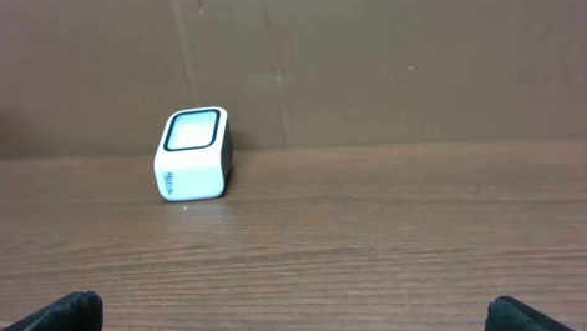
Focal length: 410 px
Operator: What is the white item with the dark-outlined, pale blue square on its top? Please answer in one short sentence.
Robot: It is a small, white, box-shaped object with rounded edges, though its exact identity is unclear.
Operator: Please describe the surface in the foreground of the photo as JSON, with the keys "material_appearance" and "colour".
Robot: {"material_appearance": "wood grain", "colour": "brown"}
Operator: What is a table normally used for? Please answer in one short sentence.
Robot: A table is normally used for placing objects on and working at.
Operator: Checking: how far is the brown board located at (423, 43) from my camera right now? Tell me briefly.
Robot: The range from the camera to the brown board located at (423, 43) is 54.7 centimetres.
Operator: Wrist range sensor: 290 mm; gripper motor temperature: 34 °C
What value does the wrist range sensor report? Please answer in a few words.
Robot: 290 mm
